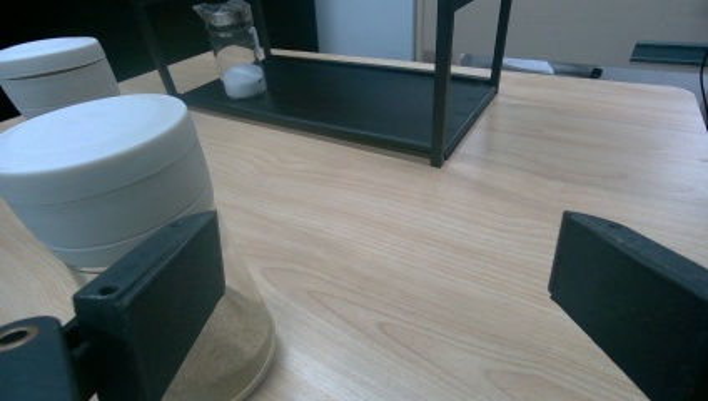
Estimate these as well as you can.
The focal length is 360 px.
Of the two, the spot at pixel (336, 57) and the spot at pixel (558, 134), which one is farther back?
the spot at pixel (336, 57)
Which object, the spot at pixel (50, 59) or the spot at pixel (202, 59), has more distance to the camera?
the spot at pixel (202, 59)
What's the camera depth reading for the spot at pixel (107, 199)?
104 mm
